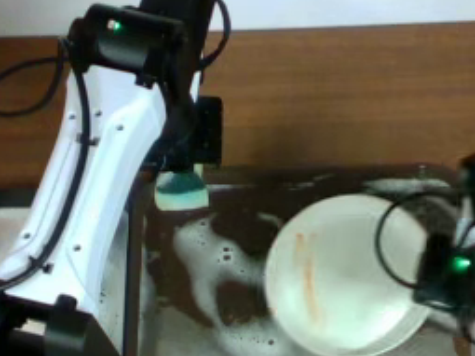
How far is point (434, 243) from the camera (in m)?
0.805
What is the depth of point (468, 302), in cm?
79.5
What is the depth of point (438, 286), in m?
0.799
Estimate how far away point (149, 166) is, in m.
0.799
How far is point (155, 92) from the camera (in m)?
0.599
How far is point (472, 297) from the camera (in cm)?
77.9
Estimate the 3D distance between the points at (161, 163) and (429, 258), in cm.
26.6
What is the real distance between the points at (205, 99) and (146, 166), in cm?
8.4
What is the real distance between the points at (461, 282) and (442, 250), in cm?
4.1
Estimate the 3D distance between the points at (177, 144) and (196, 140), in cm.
2.9
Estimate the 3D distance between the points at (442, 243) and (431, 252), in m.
0.015
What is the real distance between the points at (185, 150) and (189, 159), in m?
0.010
